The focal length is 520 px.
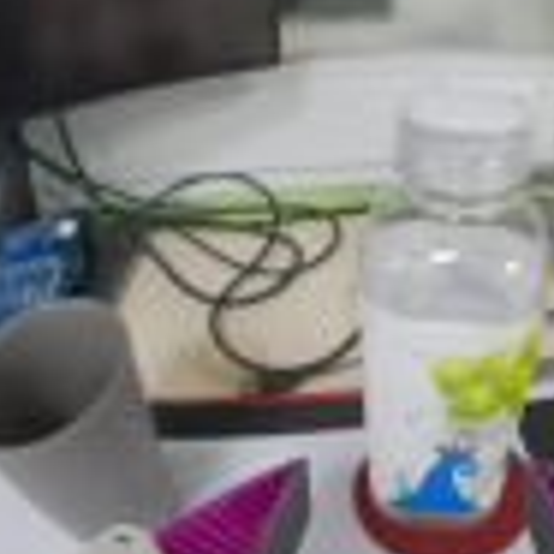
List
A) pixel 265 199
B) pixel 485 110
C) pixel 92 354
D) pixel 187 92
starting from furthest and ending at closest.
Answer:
pixel 265 199 → pixel 187 92 → pixel 92 354 → pixel 485 110

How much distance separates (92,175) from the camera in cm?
48.0

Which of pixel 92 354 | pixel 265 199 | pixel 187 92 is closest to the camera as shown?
pixel 92 354

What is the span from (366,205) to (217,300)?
174mm

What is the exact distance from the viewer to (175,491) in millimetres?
235

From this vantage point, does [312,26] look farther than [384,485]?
Yes

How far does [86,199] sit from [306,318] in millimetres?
271

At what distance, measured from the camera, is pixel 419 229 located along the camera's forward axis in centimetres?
12.9

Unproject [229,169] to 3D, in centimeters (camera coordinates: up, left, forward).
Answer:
(9.6, 4.6, 46.9)

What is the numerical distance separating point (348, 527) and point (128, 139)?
37.7 centimetres

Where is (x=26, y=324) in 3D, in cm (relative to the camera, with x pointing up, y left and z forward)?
(-2.2, 11.7, 21.7)

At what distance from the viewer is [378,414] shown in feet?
0.56

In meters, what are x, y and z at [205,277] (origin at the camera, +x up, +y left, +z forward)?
(0.000, 0.059, 0.422)

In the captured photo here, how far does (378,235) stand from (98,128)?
390 mm

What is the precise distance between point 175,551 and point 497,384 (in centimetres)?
10.1

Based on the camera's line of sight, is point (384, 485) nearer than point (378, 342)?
No

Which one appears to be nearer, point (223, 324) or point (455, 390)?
point (455, 390)

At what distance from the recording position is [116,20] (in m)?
0.32

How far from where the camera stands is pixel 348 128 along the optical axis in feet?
1.43

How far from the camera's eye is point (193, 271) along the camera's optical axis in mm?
432

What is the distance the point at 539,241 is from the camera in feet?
0.42

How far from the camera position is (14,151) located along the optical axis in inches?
16.11

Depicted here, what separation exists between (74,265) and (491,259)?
1.144 ft
